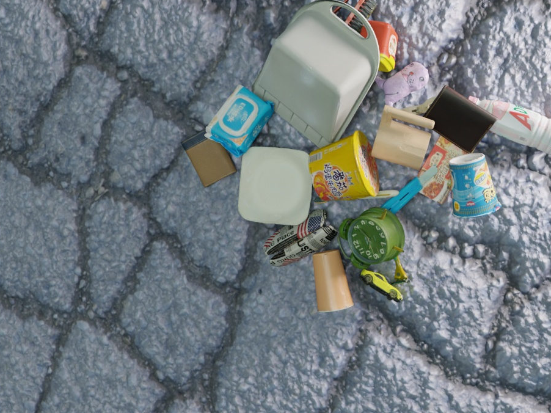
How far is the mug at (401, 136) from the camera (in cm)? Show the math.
Edges: (410, 112), (395, 163)
Actual span ~ 10.8 cm
Span in pixels = sqrt((410 - 395)**2 + (163 - 112)**2) = 53 px
Focal length ~ 560 px
Distance = focal length * actual span / span in pixels = 560 * 10.8 / 53 = 114.1 cm
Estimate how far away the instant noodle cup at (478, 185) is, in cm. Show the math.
Edges: (475, 153), (475, 217)
Actual span ~ 12.7 cm
Span in pixels = 217 - 153 = 64 px
Distance = focal length * actual span / span in pixels = 560 * 12.7 / 64 = 111.1 cm
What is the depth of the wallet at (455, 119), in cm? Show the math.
Edges: (432, 102), (483, 137)
Actual span ~ 12.2 cm
Span in pixels = sqrt((483 - 432)**2 + (137 - 102)**2) = 62 px
Distance = focal length * actual span / span in pixels = 560 * 12.2 / 62 = 110.2 cm
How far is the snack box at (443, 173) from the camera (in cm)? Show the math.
Edges: (452, 143), (427, 197)
Actual span ~ 12.3 cm
Span in pixels = sqrt((452 - 427)**2 + (197 - 143)**2) = 60 px
Distance = focal length * actual span / span in pixels = 560 * 12.3 / 60 = 114.8 cm
